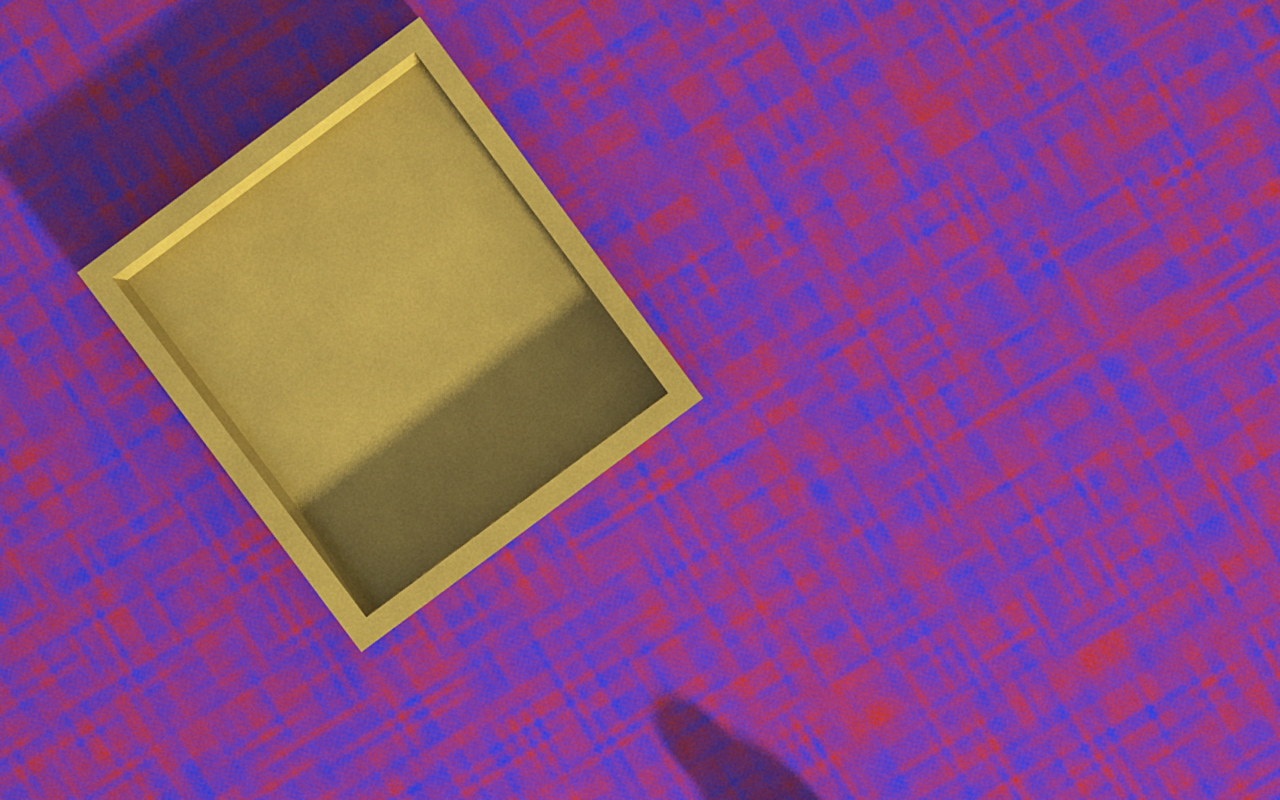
dist the tray located at (390, 334) to the spot at (227, 665) (cm)?
Roughly 9 centimetres in a straight line.
does the spot at (125, 680) exceed 20 centimetres in distance from the camera
Yes or no?
Yes
Say the depth of the spot at (382, 570). [cm]
The depth is 48 centimetres.
Under 30 centimetres from the camera, the tray located at (390, 334)? Yes or no?
No
For this image, determine the depth of the spot at (1257, 717). [cm]
Somewhere near 49 centimetres.
What's the distance to the spot at (217, 298) from the camera position (cm)?
Its depth is about 48 centimetres.
What is the distance between the camera and the spot at (227, 665) (cm)?
49 centimetres from the camera.
